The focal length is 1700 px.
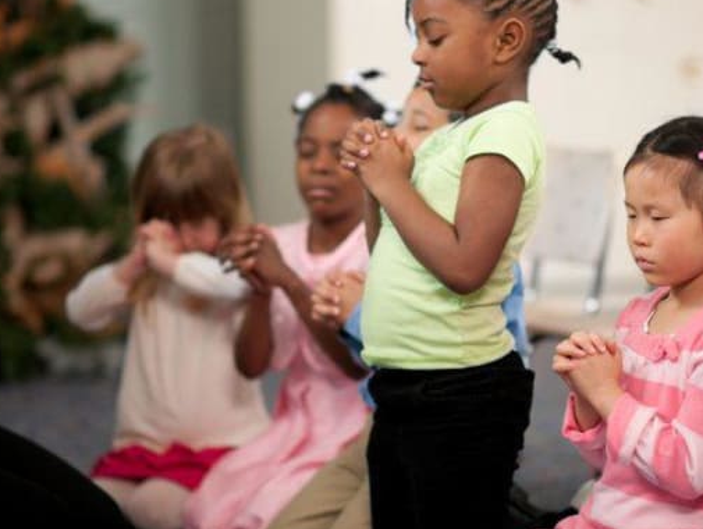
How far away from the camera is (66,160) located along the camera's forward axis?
4.51 m

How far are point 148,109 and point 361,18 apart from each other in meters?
0.65

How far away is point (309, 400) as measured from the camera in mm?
2922

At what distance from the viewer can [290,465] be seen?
2.88 m

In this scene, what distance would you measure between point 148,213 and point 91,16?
164 cm

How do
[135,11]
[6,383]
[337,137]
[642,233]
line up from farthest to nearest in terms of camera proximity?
[135,11] → [6,383] → [337,137] → [642,233]

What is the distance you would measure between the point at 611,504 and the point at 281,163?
2904 mm

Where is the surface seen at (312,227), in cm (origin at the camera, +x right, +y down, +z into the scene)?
(-7, -6, 298)

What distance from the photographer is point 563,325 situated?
121 inches

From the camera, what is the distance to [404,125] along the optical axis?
2825 mm

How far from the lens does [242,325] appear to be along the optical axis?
117 inches

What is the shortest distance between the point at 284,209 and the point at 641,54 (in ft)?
3.79

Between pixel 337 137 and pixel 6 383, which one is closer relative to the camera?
pixel 337 137

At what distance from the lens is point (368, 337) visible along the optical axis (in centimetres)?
237

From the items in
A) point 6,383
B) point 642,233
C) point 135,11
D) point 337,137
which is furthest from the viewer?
point 135,11

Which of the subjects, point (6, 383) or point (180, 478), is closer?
point (180, 478)

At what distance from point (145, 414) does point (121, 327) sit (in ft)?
5.14

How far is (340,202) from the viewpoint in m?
2.87

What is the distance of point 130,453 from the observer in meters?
3.04

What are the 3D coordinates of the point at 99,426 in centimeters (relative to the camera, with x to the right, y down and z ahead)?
(-58, 38, 395)

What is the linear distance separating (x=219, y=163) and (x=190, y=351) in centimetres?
34

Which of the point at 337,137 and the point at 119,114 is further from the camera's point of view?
the point at 119,114

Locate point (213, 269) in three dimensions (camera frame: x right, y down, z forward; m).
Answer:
(-0.24, 0.01, 2.97)
